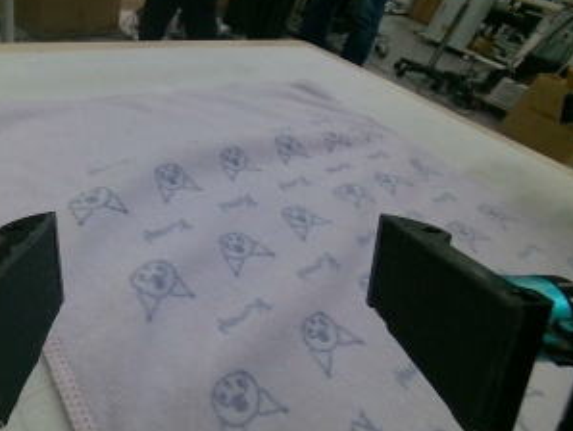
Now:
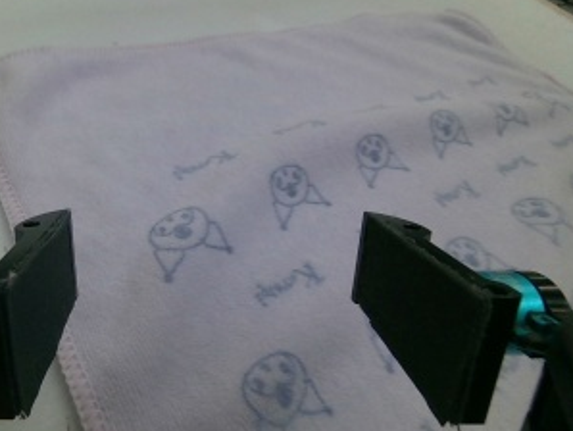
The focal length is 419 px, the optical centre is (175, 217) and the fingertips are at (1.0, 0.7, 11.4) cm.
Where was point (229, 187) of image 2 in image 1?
[126, 176]
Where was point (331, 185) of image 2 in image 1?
[203, 179]
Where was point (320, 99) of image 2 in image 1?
[196, 129]
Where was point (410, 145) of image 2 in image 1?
[261, 155]
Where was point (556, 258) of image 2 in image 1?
[358, 215]
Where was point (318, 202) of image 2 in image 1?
[192, 188]
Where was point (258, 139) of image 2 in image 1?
[149, 151]
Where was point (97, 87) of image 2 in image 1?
[33, 124]
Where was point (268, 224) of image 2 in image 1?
[154, 199]
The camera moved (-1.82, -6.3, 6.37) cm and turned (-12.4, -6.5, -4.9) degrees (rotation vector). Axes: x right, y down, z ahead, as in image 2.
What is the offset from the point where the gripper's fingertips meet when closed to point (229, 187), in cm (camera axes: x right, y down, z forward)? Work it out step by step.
In image 1: (126, 176)
Lens distortion: small
Corrected for the turn = (126, 176) rotated by (12.4, 6.5, 4.9) degrees = (181, 79)
Parallax in y = 79 − 187 = -108 px
Pixels from centre = 79 − 217 = -138 px
Depth = (focal length × move down − pixels from centre × move ahead) ÷ parallax = (419 × (-6.3) − (-138) × 6.37) ÷ (-108) = (-2639.7 − (-879.06)) ÷ (-108) = -1760.64 ÷ (-108) = 16.3 cm
Right of the camera = (x − centre x) × depth ÷ focal length = (229 − 175) × 16.3 ÷ 419 = 2.1 cm
Down from the camera = (y − centre y) × depth ÷ focal length = (187 − 217) × 16.3 ÷ 419 = -1.2 cm
Offset = (right, down, depth) − fingertips = (2.1, -1.2, 16.3) − (1.0, 0.7, 11.4) = (1.1, -1.9, 4.9) cm
Between the fingers? no
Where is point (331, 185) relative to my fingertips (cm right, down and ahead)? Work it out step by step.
In image 1: (203, 179)
Lens distortion: small
Corrected for the turn = (203, 179) rotated by (12.4, 6.5, 4.9) degrees = (261, 88)
Parallax in y = 88 − 185 = -97 px
Pixels from centre = 88 − 217 = -129 px
Depth = (focal length × move down − pixels from centre × move ahead) ÷ parallax = (419 × (-6.3) − (-129) × 6.37) ÷ (-97) = (-2639.7 − (-821.73)) ÷ (-97) = -1817.97 ÷ (-97) = 18.7 cm
Right of the camera = (x − centre x) × depth ÷ focal length = (331 − 175) × 18.7 ÷ 419 = 7.0 cm
Down from the camera = (y − centre y) × depth ÷ focal length = (185 − 217) × 18.7 ÷ 419 = -1.4 cm
Offset = (right, down, depth) − fingertips = (7.0, -1.4, 18.7) − (1.0, 0.7, 11.4) = (6.0, -2.1, 7.3) cm
Between the fingers? no
